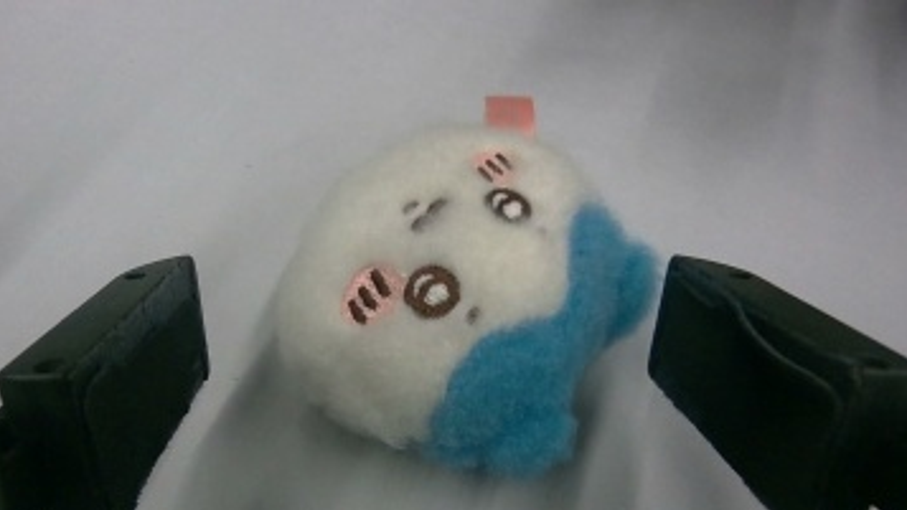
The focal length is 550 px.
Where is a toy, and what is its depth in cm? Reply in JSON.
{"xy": [450, 305], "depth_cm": 8.1}
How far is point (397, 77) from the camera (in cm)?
14.7
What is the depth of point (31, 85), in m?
0.141
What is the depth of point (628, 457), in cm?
10.1
